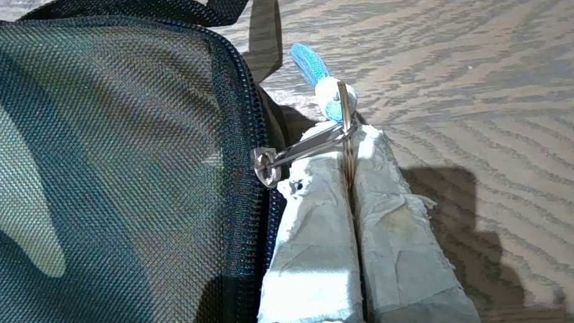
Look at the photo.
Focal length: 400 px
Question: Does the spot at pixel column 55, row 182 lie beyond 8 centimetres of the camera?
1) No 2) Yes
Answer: 2

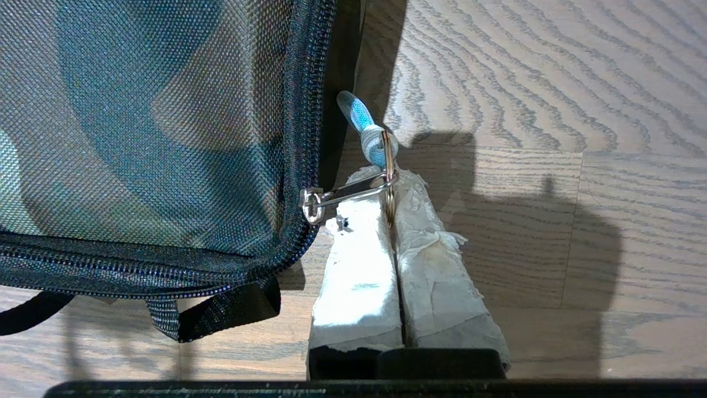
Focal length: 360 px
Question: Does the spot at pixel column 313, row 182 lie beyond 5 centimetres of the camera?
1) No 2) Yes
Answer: 2

